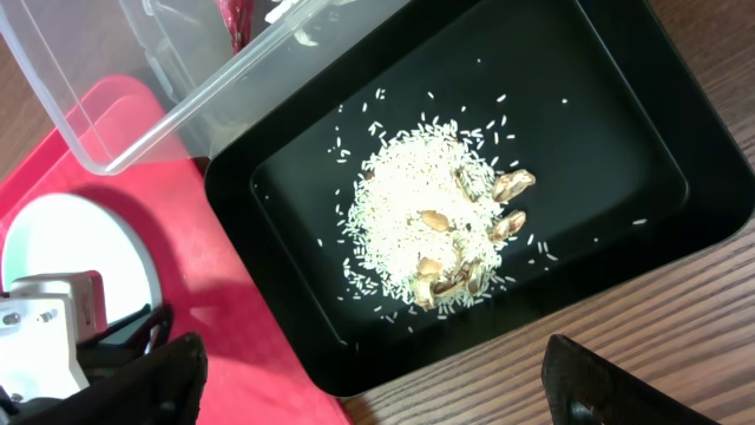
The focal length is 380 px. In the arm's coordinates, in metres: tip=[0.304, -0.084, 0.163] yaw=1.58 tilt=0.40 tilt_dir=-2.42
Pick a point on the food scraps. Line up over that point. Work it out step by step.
Food scraps: pixel (437, 224)
Going straight down, the gripper lands at: (441, 234)
Offset right in the image ≈ -0.002 m
Offset up in the image ≈ 0.007 m
Image right, in the arm's axes = (cos(yaw), sin(yaw)) = (cos(1.58), sin(1.58)) = (-0.009, 1.000)
Image up, in the arm's axes = (-sin(yaw), cos(yaw)) = (-1.000, -0.009)
Move = offset right × image right + offset up × image up = -0.002 × (-0.009, 1.000) + 0.007 × (-1.000, -0.009) = (-0.007, -0.002) m
Target = tip + move = (0.304, -0.084) + (-0.007, -0.002) = (0.297, -0.086) m
Distance to move = √((-0.007)² + (-0.002)²) = 0.007 m
Lined up before the move (within 0.02 m)? 0.007 < 0.02, so yes
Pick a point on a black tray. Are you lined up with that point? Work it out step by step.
Black tray: pixel (638, 154)
Going straight down, the gripper lands at: (441, 234)
Offset right in the image ≈ 0.111 m
Offset up in the image ≈ 0.052 m
Image right, in the arm's axes = (cos(yaw), sin(yaw)) = (cos(1.58), sin(1.58)) = (-0.009, 1.000)
Image up, in the arm's axes = (-sin(yaw), cos(yaw)) = (-1.000, -0.009)
Move = offset right × image right + offset up × image up = 0.111 × (-0.009, 1.000) + 0.052 × (-1.000, -0.009) = (-0.053, 0.111) m
Target = tip + move = (0.304, -0.084) + (-0.053, 0.111) = (0.251, 0.027) m
Distance to move = √((-0.053)² + 0.111²) = 0.123 m
Lined up (within 0.02 m)? 0.123 ≥ 0.02, so no
